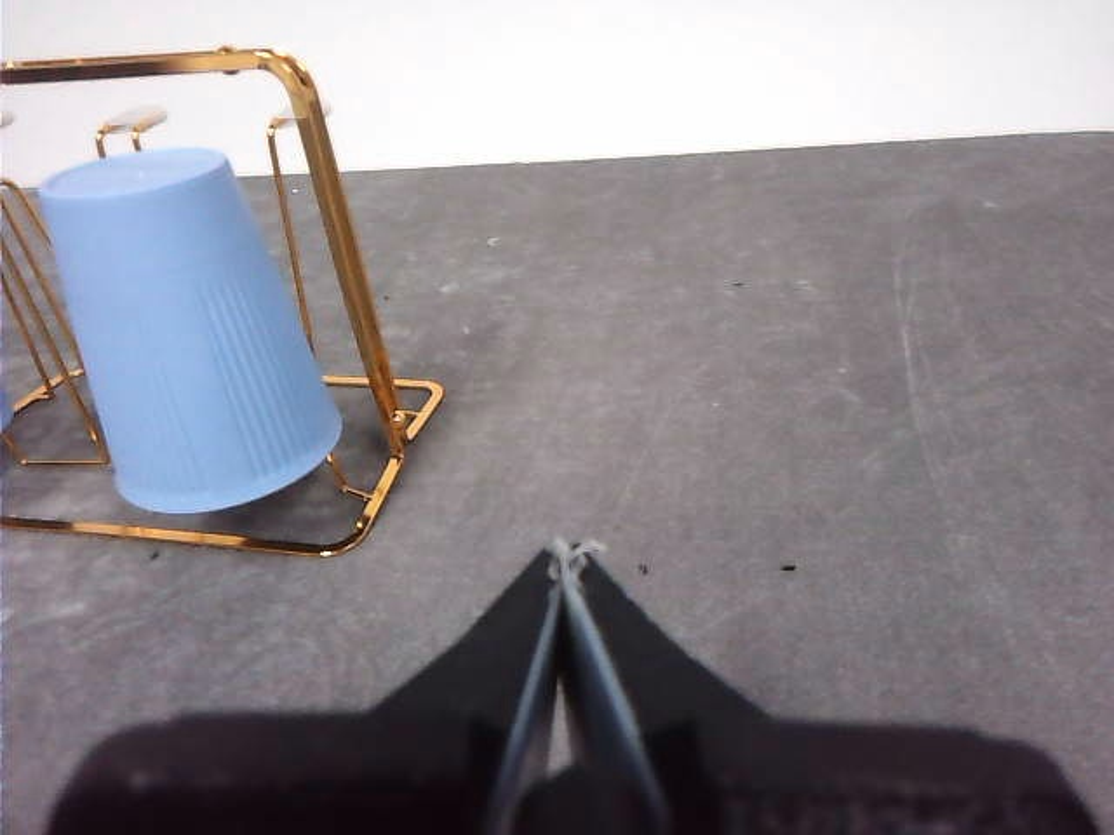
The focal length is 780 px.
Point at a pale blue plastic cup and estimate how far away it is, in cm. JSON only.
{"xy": [218, 413], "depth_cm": 25.9}
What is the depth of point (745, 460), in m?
0.34
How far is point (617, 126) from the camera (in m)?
0.71
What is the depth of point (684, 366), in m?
0.41
